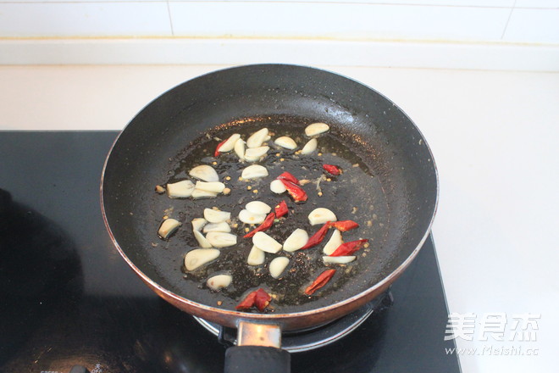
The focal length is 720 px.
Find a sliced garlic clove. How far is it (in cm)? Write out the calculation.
Pixel: (200, 258)
Edges: (185, 263), (218, 250)
Size in the image = √((218 − 185)² + (263 − 250)²) = 35 px
Real size ≈ 2.8 cm
Depth = focal length × real size / size in the image = 720 × 2.8 / 35 = 57.6 cm
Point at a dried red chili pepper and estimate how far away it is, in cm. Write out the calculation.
Pixel: (349, 247)
Edges: (330, 255), (368, 240)
Size in the image = √((368 − 330)² + (255 − 240)²) = 41 px
Real size ≈ 3.1 cm
Depth = focal length × real size / size in the image = 720 × 3.1 / 41 = 54.4 cm
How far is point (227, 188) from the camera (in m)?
0.61
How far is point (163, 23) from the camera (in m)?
0.73
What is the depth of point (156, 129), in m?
0.64
